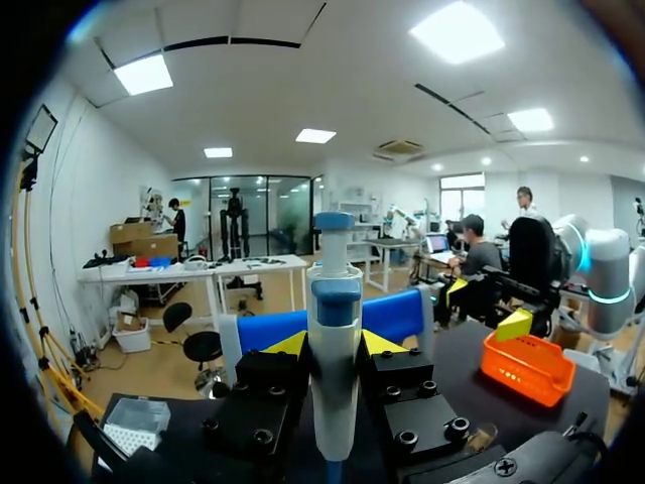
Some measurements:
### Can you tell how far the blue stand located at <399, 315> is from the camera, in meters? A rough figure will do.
It's about 0.29 m away.

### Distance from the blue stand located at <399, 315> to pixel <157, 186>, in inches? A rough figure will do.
Somewhere around 208 in.

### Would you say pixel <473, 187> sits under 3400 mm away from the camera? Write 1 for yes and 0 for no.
0

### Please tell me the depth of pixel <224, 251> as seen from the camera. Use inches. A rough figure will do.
It's roughly 110 in from the lens.

